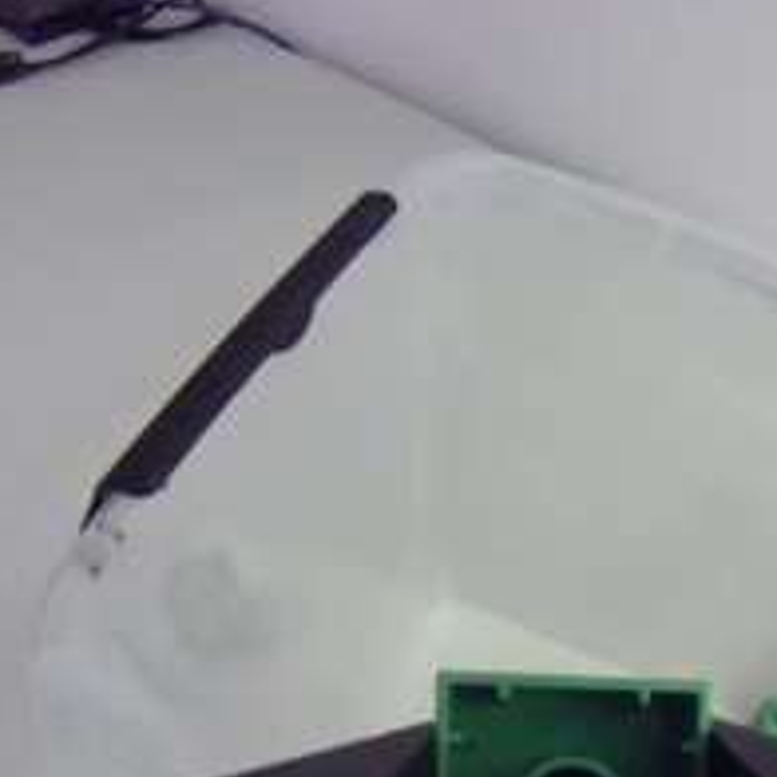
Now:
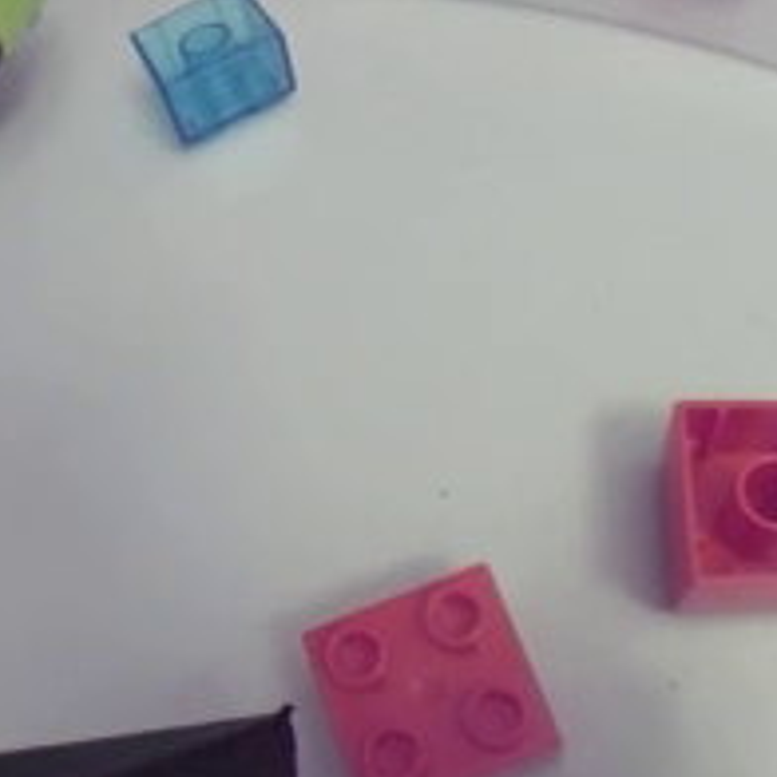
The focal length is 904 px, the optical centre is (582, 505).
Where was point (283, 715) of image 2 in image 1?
out of view
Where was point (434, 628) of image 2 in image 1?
out of view
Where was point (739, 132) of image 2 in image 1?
out of view
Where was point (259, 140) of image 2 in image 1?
out of view
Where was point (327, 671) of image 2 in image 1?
out of view
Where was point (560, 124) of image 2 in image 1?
out of view
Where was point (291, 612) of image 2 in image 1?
out of view
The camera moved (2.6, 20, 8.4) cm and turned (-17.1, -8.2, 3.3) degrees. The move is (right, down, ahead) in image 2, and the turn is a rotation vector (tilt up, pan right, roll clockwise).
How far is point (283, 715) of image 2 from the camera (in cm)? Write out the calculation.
Same point in image 1: out of view, so can't triangulate
Depth ≈ 10.5 cm
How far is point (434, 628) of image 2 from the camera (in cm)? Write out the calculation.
Same point in image 1: out of view, so can't triangulate
Depth ≈ 13.5 cm
